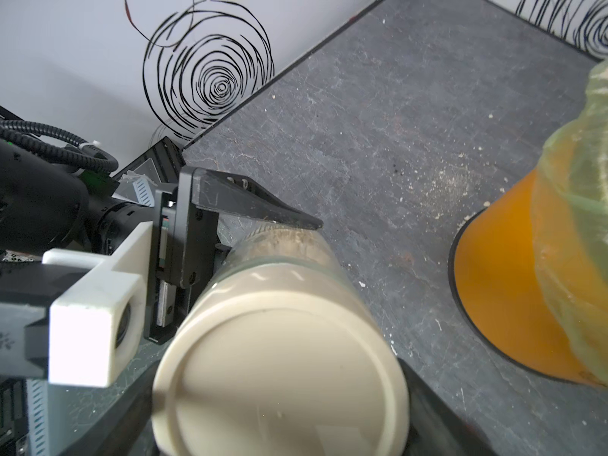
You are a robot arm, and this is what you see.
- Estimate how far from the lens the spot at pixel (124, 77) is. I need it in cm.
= 48.5
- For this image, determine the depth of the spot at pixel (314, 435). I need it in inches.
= 3.2
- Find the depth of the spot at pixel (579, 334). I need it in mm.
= 194
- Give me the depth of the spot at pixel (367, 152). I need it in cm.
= 50.6
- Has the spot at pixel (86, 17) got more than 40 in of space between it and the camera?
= no
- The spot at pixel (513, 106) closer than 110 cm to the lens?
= yes
